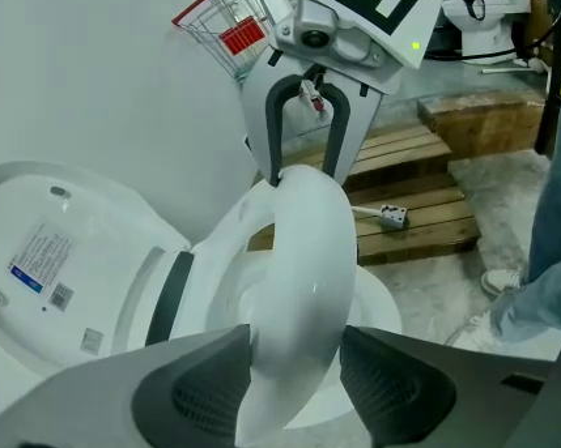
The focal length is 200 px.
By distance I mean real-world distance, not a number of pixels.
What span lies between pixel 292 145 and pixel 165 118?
0.69 metres

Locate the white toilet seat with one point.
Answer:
(304,251)

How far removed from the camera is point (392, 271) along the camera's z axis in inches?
26.83

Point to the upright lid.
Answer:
(35,251)

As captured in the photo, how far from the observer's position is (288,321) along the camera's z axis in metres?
0.09

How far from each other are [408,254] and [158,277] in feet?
2.58

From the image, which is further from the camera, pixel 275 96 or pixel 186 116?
pixel 186 116

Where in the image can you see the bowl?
(387, 315)

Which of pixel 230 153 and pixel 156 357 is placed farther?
pixel 230 153

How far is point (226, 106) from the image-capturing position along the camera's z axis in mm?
1067

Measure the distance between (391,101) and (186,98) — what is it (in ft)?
3.33

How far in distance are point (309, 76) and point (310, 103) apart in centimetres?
110.0

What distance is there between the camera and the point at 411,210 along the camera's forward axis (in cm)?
67.8

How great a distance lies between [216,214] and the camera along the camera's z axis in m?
0.88

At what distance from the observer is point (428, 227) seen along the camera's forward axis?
1.989 feet

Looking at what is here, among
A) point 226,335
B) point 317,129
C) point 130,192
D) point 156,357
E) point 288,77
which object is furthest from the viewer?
point 317,129

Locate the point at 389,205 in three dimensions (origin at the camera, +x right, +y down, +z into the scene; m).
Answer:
(0.410, -0.072, 0.687)

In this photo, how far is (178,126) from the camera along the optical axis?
0.76 metres

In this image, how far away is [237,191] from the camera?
1.04 metres

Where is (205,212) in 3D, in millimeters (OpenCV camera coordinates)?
(-318, -51, 825)
